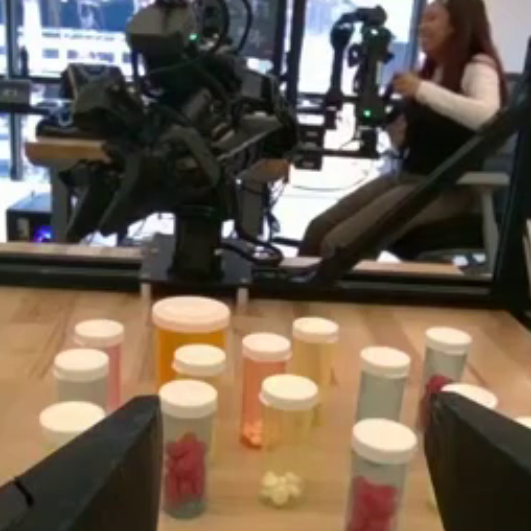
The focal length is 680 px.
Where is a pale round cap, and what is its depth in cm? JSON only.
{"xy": [191, 314], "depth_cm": 38.1}
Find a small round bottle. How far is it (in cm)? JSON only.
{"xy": [84, 362], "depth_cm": 32.6}
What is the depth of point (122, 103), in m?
0.596
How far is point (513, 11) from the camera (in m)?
3.134
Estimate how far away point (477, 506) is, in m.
0.088
